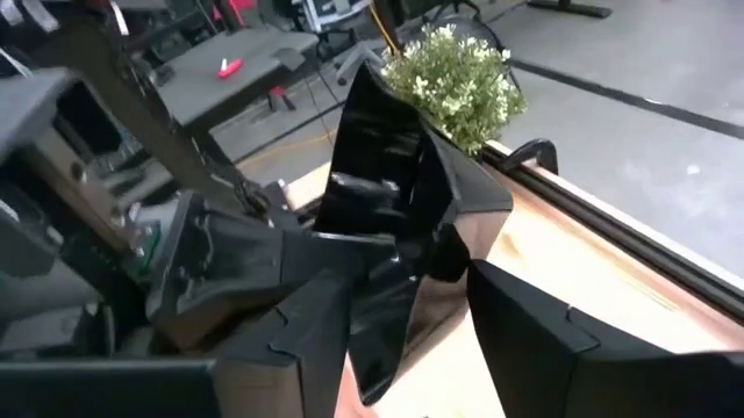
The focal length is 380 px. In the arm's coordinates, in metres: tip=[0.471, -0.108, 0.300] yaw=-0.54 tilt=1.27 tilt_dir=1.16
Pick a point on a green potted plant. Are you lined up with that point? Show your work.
Green potted plant: pixel (448, 74)
Where the gripper would land, going straight down: (429, 298)
Offset right in the image ~ 0.035 m
Offset up in the image ~ 0.378 m
Image right, in the arm's axes = (cos(yaw), sin(yaw)) = (cos(-0.54), sin(-0.54)) = (0.858, -0.514)
Image up, in the arm's axes = (-sin(yaw), cos(yaw)) = (0.514, 0.858)
Move = offset right * image right + offset up * image up = 0.035 * (0.858, -0.514) + 0.378 * (0.514, 0.858) = (0.224, 0.306) m
Target = tip + move = (0.471, -0.108) + (0.224, 0.306) = (0.695, 0.198) m
Length of the move = sqrt(0.224**2 + 0.306**2) = 0.379 m
Lined up (within 0.02 m)? 0.379 >= 0.02, so no
